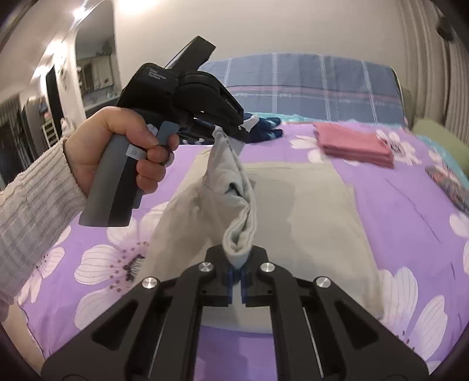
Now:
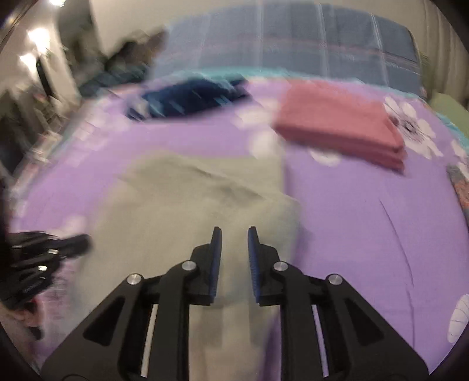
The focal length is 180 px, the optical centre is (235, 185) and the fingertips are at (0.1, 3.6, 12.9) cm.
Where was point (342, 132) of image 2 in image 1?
[357, 148]
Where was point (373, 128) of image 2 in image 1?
[372, 146]
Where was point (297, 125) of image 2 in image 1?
[334, 145]
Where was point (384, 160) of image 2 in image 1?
[382, 162]
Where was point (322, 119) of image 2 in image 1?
[345, 142]
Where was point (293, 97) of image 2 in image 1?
[324, 130]
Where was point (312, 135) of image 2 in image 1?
[342, 151]
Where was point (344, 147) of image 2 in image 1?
[359, 156]
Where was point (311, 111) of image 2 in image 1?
[338, 138]
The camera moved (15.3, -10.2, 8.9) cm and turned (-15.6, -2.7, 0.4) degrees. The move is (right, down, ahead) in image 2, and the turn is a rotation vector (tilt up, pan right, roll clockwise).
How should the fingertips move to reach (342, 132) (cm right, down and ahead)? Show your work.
Same point in image 1: (357, 148)
Lens distortion: too large to triangulate
Estimated depth ≈ 19.4 cm
Right of the camera ≈ 13.7 cm
Down from the camera ≈ -6.8 cm
From the fingertips = (right, down, depth) − fingertips = (13.7, -6.8, 19.4) − (0.1, 3.6, 12.9) = (13.6, -10.4, 6.5) cm
Between the fingers? no
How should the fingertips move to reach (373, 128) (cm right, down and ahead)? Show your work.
Same point in image 1: (372, 146)
Lens distortion: too large to triangulate
Estimated depth ≈ 19.1 cm
Right of the camera ≈ 19.7 cm
Down from the camera ≈ -8.2 cm
From the fingertips = (right, down, depth) − fingertips = (19.7, -8.2, 19.1) − (0.1, 3.6, 12.9) = (19.6, -11.8, 6.2) cm
Between the fingers? no
